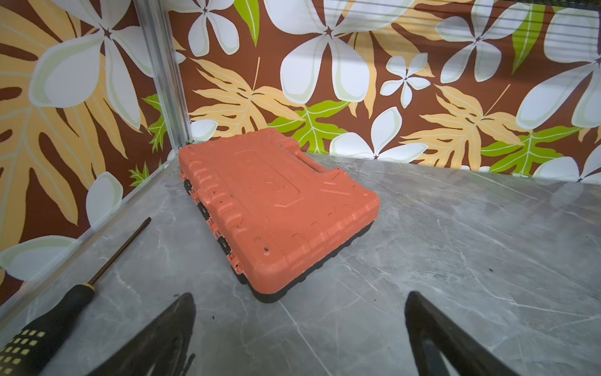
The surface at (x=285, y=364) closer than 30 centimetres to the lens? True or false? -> true
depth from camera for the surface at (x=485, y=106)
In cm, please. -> around 44.5 centimetres
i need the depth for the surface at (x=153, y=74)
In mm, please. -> around 420 millimetres
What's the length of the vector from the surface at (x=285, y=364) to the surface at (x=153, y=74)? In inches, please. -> around 20.0 inches
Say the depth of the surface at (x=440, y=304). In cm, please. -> around 23.0 centimetres
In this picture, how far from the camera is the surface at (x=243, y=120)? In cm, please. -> around 49.6 centimetres
